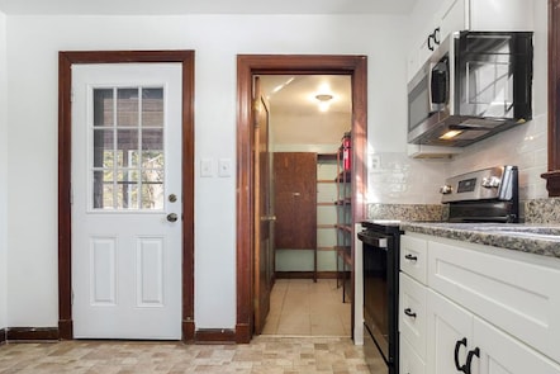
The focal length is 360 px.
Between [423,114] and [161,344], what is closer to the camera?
[423,114]

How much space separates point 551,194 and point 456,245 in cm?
65

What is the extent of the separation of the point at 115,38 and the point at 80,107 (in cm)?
55

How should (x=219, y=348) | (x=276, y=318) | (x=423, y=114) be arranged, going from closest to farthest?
(x=423, y=114)
(x=219, y=348)
(x=276, y=318)

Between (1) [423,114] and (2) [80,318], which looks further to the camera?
(2) [80,318]

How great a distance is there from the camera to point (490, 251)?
2.70 ft

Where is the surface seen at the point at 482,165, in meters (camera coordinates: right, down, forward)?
(1.12, -0.12, 1.94)

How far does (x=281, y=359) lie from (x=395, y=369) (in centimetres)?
86

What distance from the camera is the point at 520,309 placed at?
2.26 feet

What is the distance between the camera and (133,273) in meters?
2.58

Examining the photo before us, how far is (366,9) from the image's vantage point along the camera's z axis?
8.42ft

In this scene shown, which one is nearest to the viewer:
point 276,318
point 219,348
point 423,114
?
point 423,114

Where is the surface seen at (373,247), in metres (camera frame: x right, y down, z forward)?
(0.48, 0.32, 1.80)

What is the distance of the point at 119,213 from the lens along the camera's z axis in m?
2.64

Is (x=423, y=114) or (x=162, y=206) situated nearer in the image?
(x=423, y=114)

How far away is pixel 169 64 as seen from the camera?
2.71 m

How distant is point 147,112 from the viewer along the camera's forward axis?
8.86ft

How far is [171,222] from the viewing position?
2594 millimetres

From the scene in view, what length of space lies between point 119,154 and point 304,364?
1.94 m

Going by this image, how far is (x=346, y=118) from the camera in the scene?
16.6 feet

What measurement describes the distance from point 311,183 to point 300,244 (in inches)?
33.2

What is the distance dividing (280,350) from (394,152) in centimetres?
158

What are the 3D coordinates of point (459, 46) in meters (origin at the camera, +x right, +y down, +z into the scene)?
(0.80, -0.62, 1.60)
